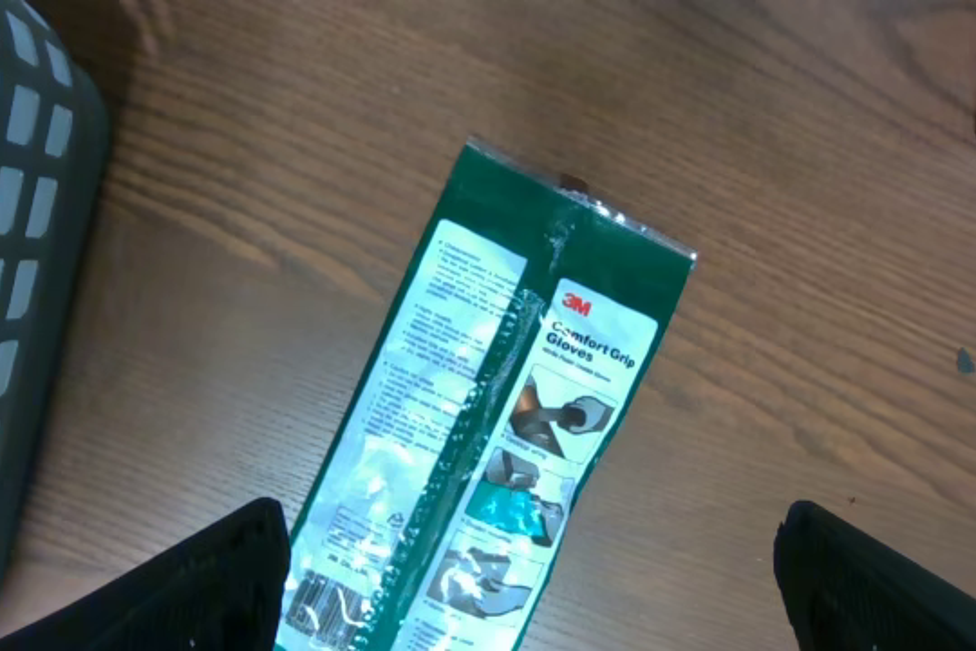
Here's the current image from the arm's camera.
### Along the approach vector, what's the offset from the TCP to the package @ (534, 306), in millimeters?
209 millimeters.

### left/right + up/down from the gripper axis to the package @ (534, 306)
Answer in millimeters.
Right: 3 millimeters / down: 53 millimeters.

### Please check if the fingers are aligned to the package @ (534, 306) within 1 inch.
no

